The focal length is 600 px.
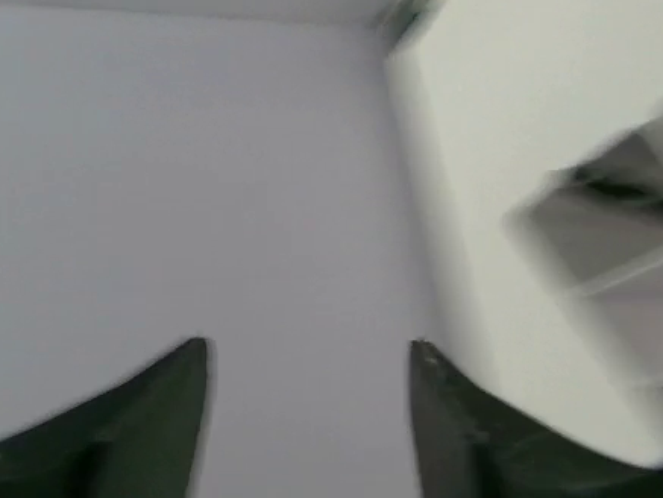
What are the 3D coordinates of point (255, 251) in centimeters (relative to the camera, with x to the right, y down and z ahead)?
(-7.5, 0.3, 59.1)

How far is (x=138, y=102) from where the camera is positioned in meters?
0.59

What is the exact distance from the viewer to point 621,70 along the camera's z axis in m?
0.39

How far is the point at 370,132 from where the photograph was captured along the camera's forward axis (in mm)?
692

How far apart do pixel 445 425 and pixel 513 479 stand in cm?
3.2

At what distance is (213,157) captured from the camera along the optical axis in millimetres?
607

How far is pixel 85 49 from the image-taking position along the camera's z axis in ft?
1.93

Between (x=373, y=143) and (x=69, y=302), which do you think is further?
(x=373, y=143)

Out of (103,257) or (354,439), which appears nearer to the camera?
(103,257)

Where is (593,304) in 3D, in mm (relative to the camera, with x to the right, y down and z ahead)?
(143, 30, 322)

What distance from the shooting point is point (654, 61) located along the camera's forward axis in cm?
36.6

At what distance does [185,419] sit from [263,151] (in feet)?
1.74

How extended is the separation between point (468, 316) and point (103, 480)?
19.26 inches

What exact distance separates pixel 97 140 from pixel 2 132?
0.08 metres

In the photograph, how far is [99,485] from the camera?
78mm

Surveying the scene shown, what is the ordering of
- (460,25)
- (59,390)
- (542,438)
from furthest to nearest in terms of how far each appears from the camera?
(460,25)
(59,390)
(542,438)

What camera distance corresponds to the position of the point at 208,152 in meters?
0.61

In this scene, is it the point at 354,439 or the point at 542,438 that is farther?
the point at 354,439

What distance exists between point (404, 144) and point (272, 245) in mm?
170

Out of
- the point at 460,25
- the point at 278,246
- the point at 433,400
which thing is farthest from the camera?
the point at 278,246

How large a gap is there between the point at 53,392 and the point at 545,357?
0.40 metres

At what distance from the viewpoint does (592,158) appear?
0.26 metres

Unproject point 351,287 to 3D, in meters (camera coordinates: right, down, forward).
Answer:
(0.020, 0.041, 0.620)
